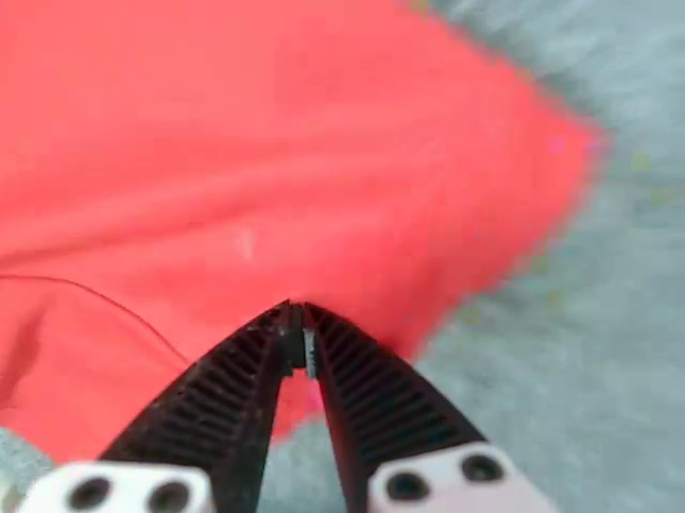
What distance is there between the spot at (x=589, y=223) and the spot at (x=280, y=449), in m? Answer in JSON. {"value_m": 0.135}
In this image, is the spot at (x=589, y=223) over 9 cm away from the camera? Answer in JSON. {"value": true}
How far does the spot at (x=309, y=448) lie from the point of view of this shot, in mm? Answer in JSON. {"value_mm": 186}
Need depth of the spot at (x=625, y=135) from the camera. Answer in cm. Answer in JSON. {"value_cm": 11.7}
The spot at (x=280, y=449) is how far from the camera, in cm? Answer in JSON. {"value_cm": 18.8}
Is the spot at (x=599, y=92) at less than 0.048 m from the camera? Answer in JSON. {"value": false}
